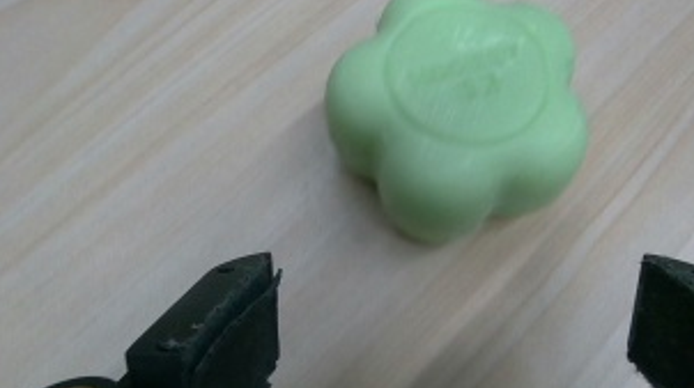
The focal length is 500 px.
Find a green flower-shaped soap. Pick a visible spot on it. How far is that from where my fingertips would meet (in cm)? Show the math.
Where the fingertips would meet: pixel (454, 285), depth ≈ 11.4 cm
Green flower-shaped soap: pixel (456, 120), depth ≈ 11.1 cm
Forward = object depth − fingertip depth = 11.1 − 11.4 = -0.3 cm
Right of the fingertips ≈ 0.0 cm
Down from the fingertips ≈ -3.7 cm
Total distance = √(forward² + right² + down²) = √((-0.3)² + 0.0² + (-3.7)²) = 3.7 cm
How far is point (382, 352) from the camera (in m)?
0.132
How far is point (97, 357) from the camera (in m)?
0.128
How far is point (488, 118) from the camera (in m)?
0.112
